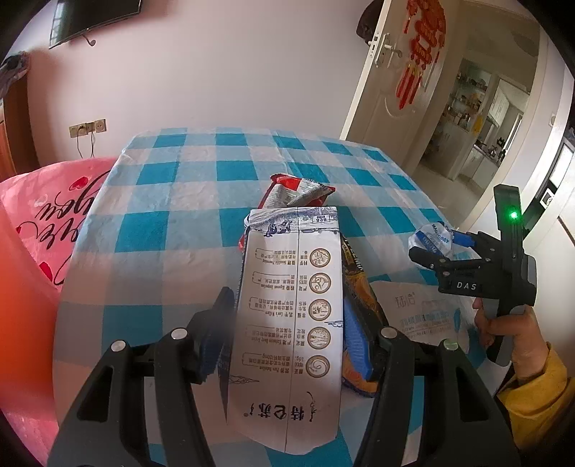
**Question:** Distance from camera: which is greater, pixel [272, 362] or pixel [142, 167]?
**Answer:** pixel [142, 167]

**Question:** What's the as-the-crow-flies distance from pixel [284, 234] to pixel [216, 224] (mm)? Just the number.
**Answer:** 117

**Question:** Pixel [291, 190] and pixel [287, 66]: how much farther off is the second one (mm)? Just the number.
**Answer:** 834

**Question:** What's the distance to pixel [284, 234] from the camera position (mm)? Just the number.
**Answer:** 133

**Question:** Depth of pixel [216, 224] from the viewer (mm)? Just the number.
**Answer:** 226

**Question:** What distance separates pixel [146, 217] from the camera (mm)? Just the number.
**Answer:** 208

